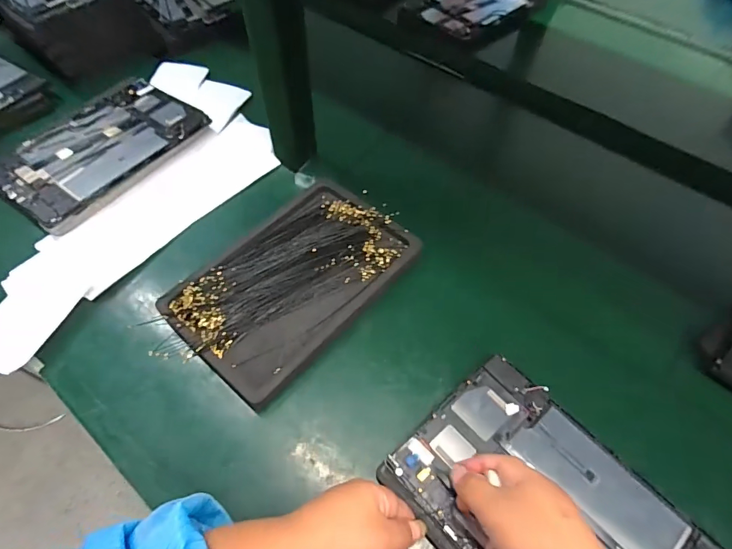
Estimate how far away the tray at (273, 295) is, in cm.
44.9
